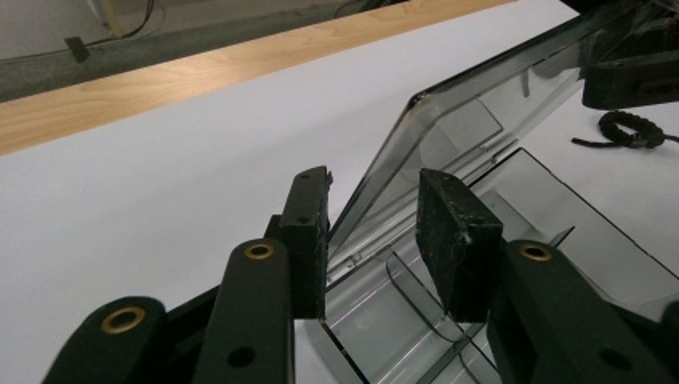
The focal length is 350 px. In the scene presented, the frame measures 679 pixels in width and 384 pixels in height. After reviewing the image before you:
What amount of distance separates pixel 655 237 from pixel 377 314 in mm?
242

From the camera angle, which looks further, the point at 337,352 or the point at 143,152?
the point at 143,152

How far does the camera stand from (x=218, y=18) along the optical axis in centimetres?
141.7

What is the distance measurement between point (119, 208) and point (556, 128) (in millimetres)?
366

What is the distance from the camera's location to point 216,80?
1.022ft

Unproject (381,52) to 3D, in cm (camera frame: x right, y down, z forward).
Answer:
(4.3, -14.2, 35.1)

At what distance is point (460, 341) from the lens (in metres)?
0.20

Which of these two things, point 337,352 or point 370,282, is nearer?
point 337,352

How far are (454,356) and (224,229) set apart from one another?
152mm

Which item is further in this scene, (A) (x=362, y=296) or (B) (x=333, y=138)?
(B) (x=333, y=138)

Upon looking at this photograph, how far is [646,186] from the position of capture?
0.30 metres

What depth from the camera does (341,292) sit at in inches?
7.88

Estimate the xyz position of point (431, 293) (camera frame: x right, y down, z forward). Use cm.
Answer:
(5.6, 6.1, 21.0)

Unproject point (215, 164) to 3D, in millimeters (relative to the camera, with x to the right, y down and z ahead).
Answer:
(-86, -20, 241)

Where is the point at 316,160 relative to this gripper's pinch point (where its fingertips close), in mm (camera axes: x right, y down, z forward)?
(-27, -25, 145)

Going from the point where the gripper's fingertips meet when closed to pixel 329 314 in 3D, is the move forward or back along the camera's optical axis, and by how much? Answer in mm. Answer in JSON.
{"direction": "forward", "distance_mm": 82}

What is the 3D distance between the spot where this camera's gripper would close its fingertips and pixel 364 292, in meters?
0.11

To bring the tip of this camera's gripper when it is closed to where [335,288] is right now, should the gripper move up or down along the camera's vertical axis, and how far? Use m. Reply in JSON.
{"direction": "down", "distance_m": 0.054}

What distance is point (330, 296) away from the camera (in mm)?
198

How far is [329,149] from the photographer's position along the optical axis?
265mm

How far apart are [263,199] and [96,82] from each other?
187 millimetres

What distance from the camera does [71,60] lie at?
1.17m

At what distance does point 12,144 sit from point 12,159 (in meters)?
0.04

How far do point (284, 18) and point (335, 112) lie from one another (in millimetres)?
1407

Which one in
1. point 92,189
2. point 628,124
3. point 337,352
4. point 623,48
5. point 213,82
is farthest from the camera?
point 628,124

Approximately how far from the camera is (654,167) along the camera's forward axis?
1.044 ft

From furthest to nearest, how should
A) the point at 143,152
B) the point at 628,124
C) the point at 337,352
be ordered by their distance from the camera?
the point at 628,124
the point at 143,152
the point at 337,352
